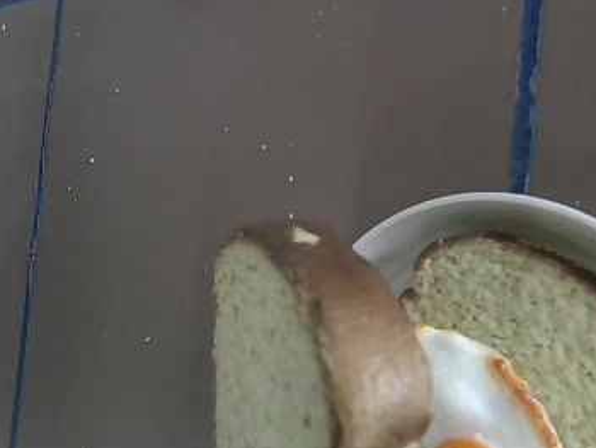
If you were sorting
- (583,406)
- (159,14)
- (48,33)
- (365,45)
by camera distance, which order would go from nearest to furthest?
(583,406)
(365,45)
(159,14)
(48,33)

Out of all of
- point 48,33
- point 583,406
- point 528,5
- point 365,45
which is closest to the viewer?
point 583,406

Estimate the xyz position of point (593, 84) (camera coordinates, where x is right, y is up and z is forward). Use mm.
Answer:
(110, 52, 291)

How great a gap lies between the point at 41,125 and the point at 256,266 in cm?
48.1

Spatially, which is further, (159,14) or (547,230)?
(159,14)

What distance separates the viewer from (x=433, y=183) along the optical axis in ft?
1.11

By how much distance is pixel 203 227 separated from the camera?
0.45 m

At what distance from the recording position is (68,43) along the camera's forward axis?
57.8cm

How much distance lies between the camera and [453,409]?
0.28 metres

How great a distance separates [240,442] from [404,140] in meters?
0.21

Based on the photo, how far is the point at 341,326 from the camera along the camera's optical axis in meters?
0.15

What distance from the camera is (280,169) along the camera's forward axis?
408mm

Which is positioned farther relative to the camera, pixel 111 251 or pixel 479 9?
pixel 111 251

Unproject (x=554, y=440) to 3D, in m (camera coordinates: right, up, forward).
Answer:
(0.084, -0.071, 0.265)

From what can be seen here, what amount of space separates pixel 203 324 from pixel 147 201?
0.09m

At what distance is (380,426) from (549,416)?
0.482 feet

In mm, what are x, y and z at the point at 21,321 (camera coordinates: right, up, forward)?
(-210, -74, 599)

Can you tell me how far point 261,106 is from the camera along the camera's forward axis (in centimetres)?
42.1

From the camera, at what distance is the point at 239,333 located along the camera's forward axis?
17.3 centimetres

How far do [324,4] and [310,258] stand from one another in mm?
262

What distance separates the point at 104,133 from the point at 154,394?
179mm

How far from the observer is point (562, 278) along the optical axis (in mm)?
269

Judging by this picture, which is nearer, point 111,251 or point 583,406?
point 583,406
